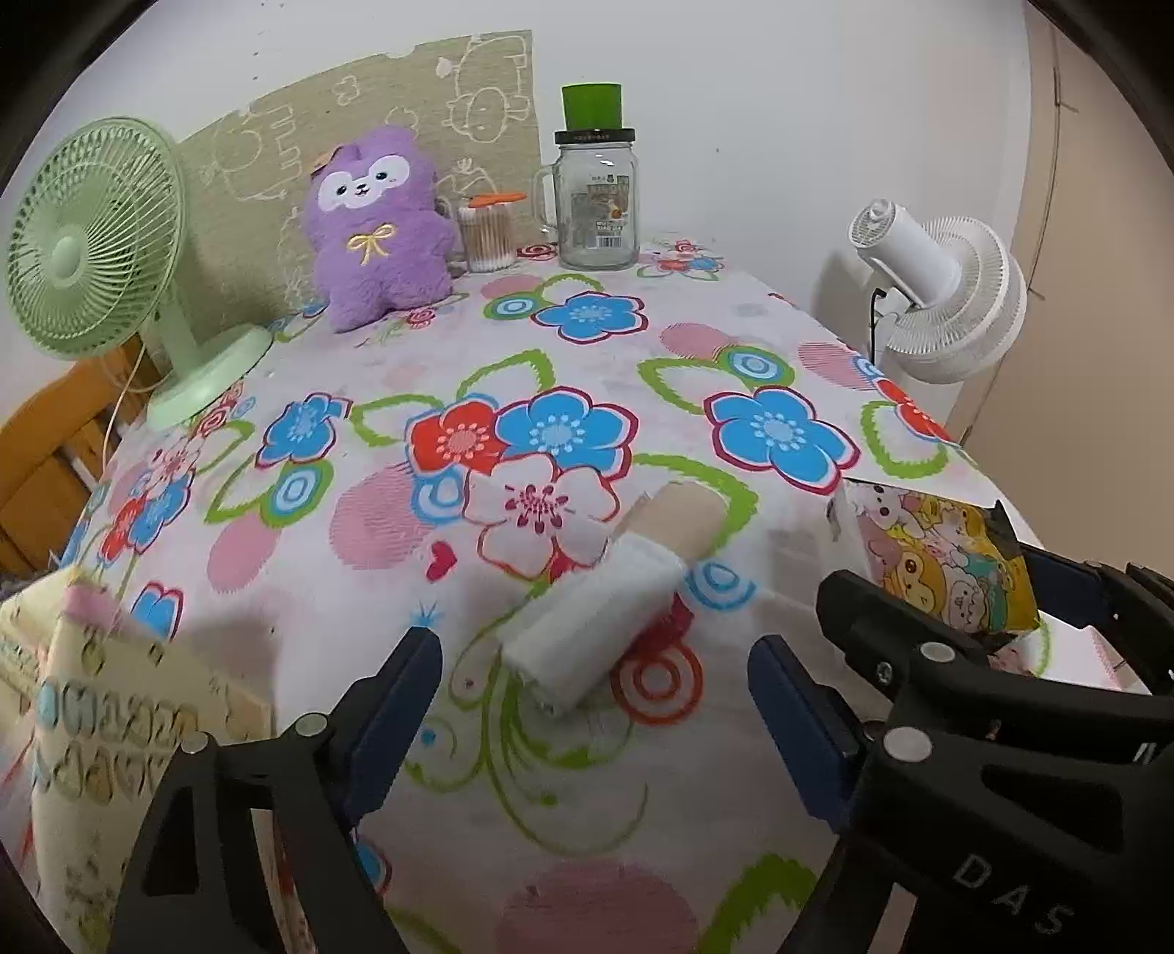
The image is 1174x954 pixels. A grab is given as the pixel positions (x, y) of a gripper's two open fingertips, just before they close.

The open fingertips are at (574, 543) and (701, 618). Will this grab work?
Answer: Yes

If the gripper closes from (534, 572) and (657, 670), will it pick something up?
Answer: Yes

